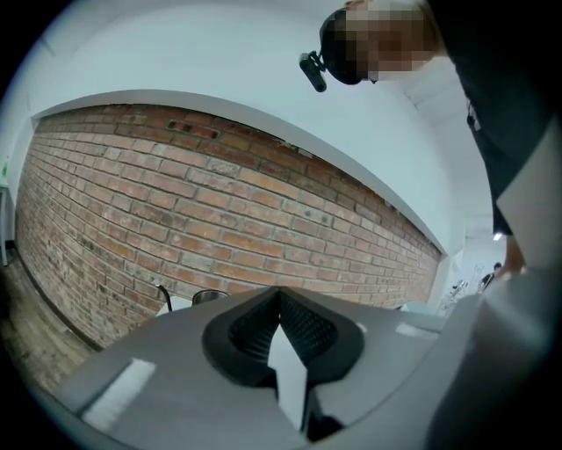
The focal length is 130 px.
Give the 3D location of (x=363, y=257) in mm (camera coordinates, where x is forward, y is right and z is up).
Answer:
(623, 448, -180)

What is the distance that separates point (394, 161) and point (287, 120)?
577 millimetres

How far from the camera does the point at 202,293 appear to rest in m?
0.27

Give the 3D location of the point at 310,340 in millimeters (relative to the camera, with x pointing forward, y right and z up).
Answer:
(68, 20, -75)

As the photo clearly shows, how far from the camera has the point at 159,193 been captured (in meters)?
0.36

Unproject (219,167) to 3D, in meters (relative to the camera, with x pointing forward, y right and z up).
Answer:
(0.420, -0.210, 0.198)

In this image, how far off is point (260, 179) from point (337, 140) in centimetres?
30.8

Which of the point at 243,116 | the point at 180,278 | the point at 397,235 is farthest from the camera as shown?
the point at 397,235

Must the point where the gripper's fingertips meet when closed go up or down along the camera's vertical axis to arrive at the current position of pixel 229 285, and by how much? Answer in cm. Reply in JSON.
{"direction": "down", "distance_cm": 16.7}

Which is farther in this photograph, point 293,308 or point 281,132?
point 281,132

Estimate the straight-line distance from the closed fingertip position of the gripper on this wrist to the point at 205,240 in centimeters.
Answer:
39.9

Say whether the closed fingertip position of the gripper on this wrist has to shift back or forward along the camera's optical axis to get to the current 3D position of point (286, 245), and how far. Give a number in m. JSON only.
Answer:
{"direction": "forward", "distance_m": 0.388}

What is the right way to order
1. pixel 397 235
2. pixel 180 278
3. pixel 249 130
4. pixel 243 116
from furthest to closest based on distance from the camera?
pixel 397 235 > pixel 249 130 > pixel 180 278 > pixel 243 116

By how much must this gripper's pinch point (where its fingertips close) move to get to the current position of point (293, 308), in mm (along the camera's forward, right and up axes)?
(-26, 2, -7)

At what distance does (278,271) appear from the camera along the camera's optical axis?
49.0 centimetres

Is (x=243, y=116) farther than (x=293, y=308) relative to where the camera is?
Yes

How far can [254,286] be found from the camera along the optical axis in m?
0.46

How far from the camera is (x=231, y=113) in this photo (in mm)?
348

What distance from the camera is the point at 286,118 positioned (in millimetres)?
339

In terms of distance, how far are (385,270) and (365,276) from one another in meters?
0.22

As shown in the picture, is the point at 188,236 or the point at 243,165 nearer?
the point at 188,236

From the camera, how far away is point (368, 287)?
65.0 cm

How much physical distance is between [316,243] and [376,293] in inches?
23.90

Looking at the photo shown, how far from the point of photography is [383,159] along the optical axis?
0.47m

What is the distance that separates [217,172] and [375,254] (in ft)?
2.86

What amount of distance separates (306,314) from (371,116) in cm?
80.6

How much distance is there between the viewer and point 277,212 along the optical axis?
1.587ft
